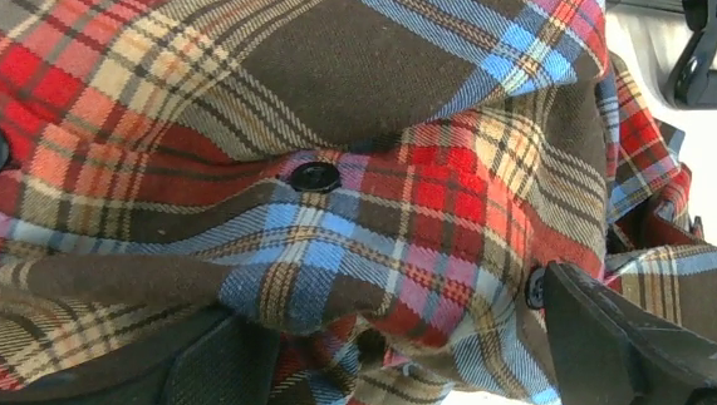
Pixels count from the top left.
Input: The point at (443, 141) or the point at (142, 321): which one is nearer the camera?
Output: point at (142, 321)
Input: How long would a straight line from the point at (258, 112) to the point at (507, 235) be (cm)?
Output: 6.6
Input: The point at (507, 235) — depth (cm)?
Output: 12.8
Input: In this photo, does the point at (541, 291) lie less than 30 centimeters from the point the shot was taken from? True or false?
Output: true
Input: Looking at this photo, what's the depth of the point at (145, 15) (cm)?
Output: 12.4
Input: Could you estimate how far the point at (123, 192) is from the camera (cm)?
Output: 13.1
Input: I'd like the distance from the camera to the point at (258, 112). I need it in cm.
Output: 13.0
